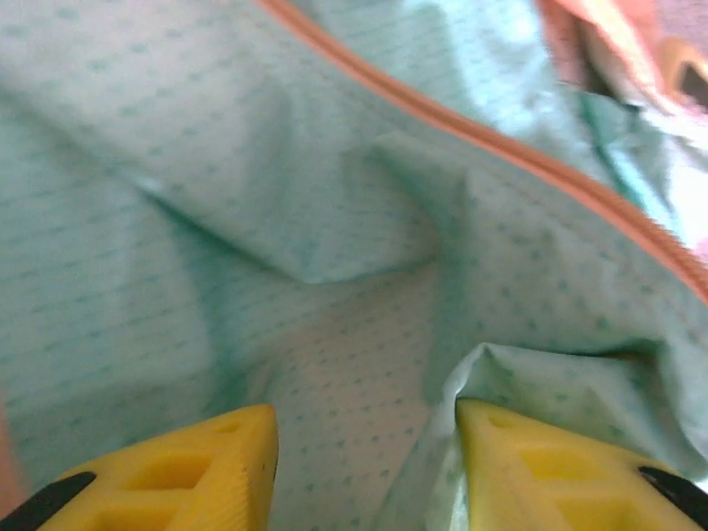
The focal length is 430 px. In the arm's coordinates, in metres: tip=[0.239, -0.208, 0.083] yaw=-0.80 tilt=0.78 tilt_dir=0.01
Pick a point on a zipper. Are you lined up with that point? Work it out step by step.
Zipper: pixel (675, 262)
Spot straight below the gripper: (282, 390)
Gap right in the image ≈ 0.041 m
Gap up in the image ≈ 0.033 m
Image right, in the arm's axes = (cos(yaw), sin(yaw)) = (cos(-0.80), sin(-0.80)) = (0.697, -0.717)
Image up, in the arm's axes = (-sin(yaw), cos(yaw)) = (0.717, 0.697)
Move = gap right × image right + gap up × image up = 0.041 × (0.697, -0.717) + 0.033 × (0.717, 0.697) = (0.052, -0.006) m
Goal = tip + move = (0.239, -0.208) + (0.052, -0.006) = (0.291, -0.214) m
Length of the move = √(0.052² + (-0.006)²) = 0.052 m
Lined up (within 0.02 m)? 0.052 ≥ 0.02, so no
